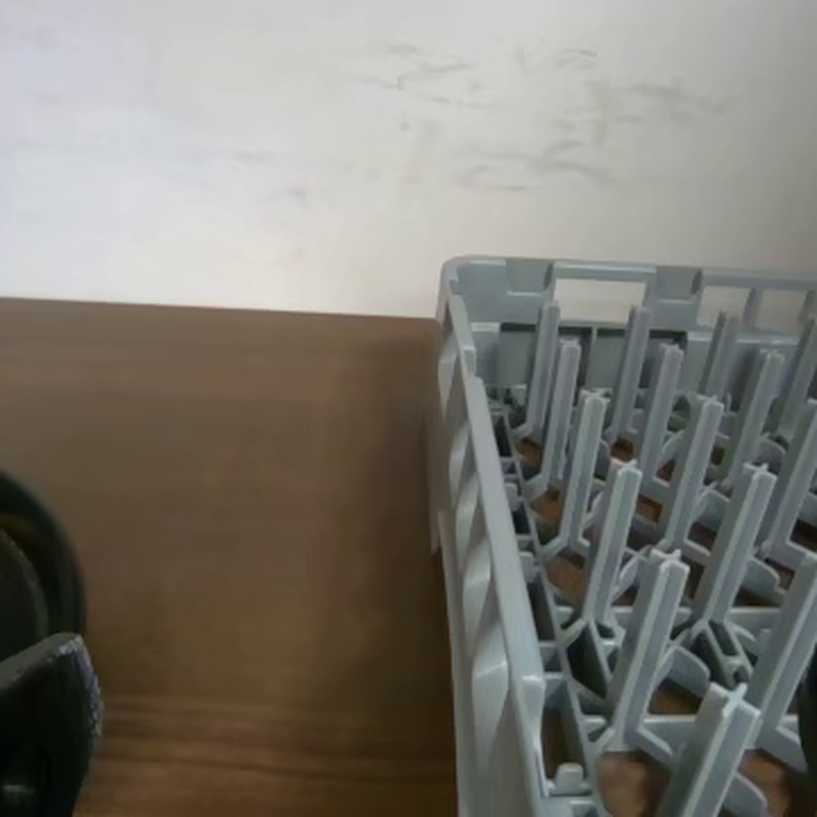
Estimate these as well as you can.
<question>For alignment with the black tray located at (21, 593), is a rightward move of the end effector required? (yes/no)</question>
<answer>No</answer>
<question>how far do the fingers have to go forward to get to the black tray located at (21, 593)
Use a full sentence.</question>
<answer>Moving straight along its axis, the tool tip reaches the level of the black tray located at (21, 593) after 18.4cm.</answer>
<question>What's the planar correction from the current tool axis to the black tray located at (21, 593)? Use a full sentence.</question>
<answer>The sideways and vertical offset from the gripper's axis to the black tray located at (21, 593) is 18.6cm left and 13.6cm down.</answer>
